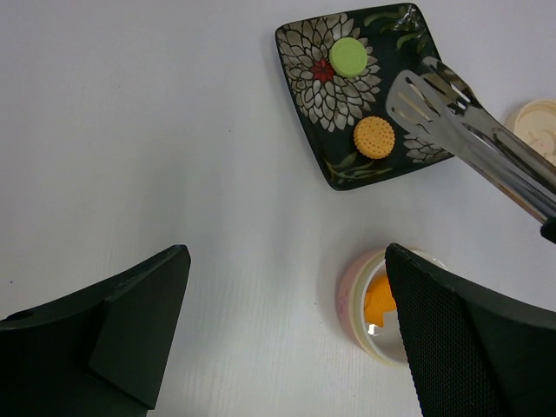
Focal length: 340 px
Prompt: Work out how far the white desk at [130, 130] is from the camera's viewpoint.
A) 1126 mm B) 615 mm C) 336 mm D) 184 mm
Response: C

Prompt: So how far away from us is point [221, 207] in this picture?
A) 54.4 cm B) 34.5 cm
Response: B

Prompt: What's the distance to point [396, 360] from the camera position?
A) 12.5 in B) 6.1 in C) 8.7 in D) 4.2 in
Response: A

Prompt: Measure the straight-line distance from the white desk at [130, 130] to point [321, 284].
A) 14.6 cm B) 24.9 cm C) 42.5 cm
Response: B

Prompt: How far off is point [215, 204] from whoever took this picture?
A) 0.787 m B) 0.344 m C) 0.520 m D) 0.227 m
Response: B

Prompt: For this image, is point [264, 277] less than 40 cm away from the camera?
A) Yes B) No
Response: A

